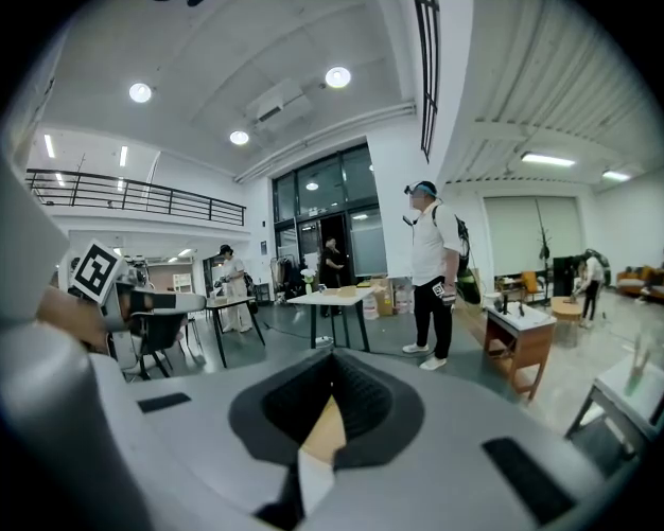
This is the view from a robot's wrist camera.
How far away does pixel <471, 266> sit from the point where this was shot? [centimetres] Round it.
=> Its depth is about 277 cm.
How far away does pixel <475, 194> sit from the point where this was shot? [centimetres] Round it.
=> Its depth is about 267 cm.
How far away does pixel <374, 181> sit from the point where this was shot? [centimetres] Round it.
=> Its depth is about 386 cm.
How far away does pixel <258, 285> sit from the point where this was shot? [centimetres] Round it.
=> Its depth is about 483 cm.
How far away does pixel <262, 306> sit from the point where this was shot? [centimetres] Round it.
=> Its depth is about 457 cm.
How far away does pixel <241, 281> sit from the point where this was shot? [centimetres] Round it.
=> Its depth is about 263 cm.
